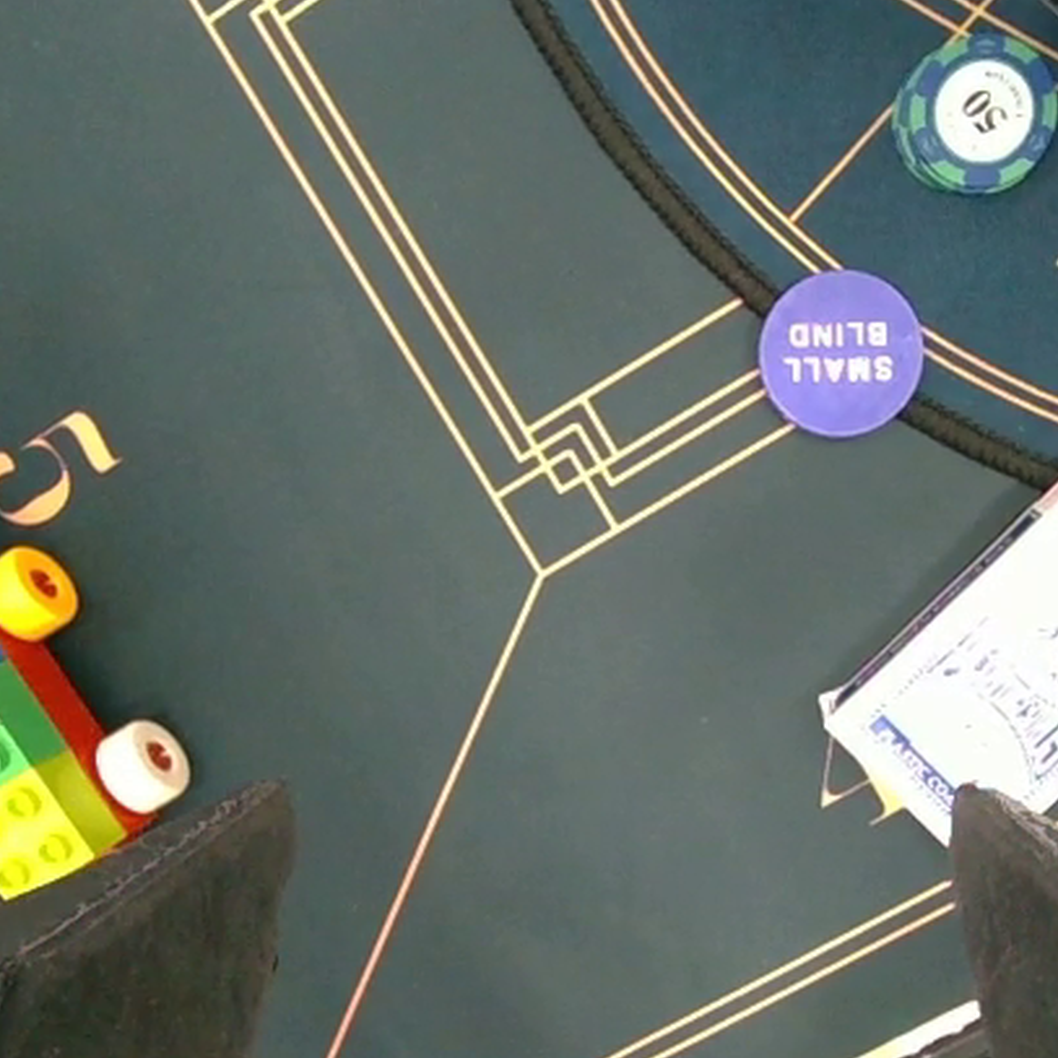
1. Robot gripper fingers open to 0.11 meters: is the purple small-blind disc narrow enough to fit between them?
Yes.
2. Does the purple small-blind disc have to shift right or left so it's in the horizontal middle of the photo?
Left.
